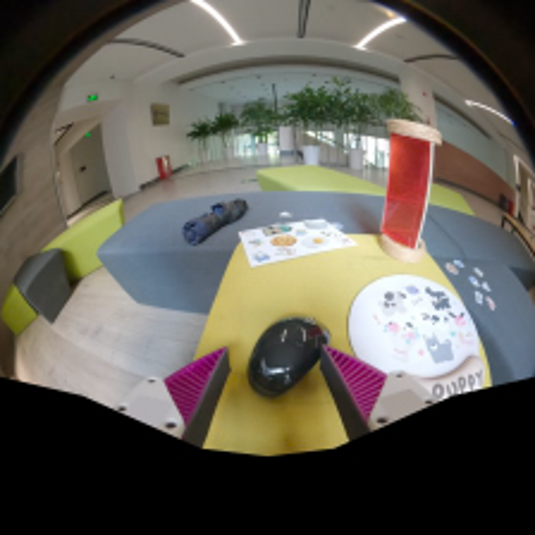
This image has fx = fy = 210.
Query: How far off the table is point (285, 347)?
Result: 4.2 centimeters
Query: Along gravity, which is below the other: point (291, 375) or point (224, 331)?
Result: point (224, 331)
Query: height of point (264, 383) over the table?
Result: 2.9 centimeters
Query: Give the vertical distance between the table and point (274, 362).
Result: 4.0 centimeters
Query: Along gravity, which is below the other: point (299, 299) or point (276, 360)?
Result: point (299, 299)
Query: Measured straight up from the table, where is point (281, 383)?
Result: 3.0 centimeters
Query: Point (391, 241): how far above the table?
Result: 1.9 centimeters
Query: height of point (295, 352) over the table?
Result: 4.1 centimeters
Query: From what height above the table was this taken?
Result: 20.6 centimeters
